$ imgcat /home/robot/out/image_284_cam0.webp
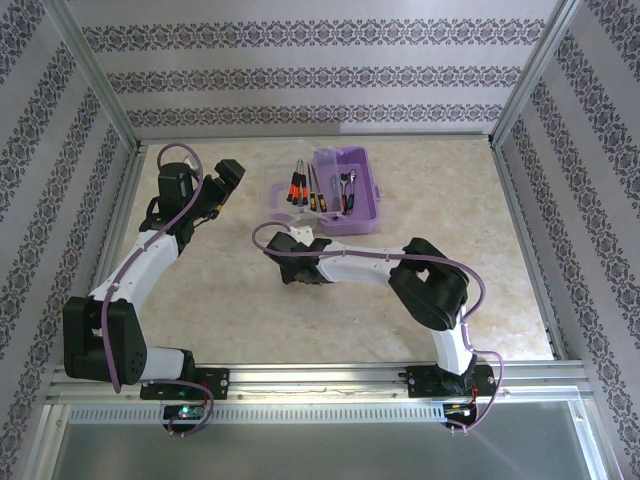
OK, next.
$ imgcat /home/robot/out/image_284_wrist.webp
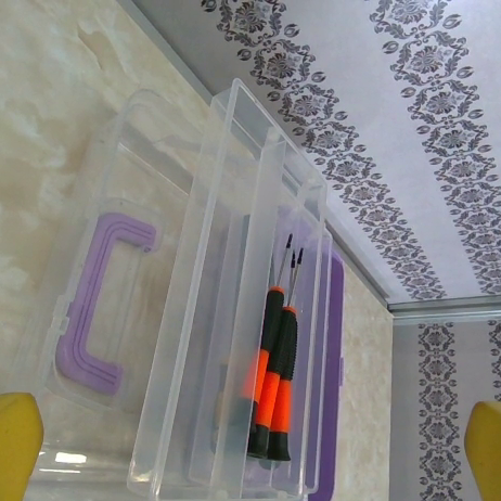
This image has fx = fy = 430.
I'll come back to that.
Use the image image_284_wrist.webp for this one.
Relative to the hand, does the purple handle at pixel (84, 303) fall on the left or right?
left

